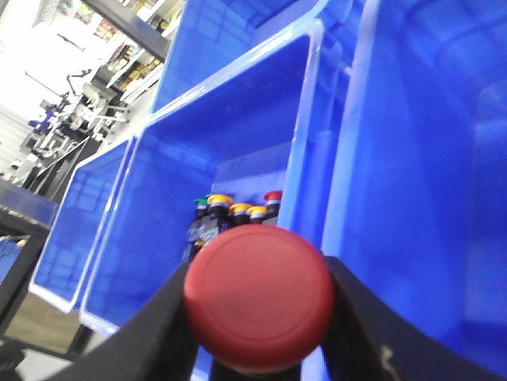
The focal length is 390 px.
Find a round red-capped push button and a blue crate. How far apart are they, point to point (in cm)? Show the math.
Round red-capped push button: at (259, 293), depth: about 9.4 cm
Blue crate: at (62, 271), depth: about 99.3 cm
Gap across the image: about 51.9 cm
Depth gap = 99.3 - 9.4 = 89.9 cm
Straight-line distance = sqrt(gap across the image^2 + depth gap^2) = sqrt(51.9^2 + 89.9^2) = 103.8 cm
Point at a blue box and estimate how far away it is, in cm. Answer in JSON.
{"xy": [254, 132], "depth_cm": 59.8}
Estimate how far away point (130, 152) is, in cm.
71.0
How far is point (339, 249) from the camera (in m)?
0.245
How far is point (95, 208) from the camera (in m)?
1.058
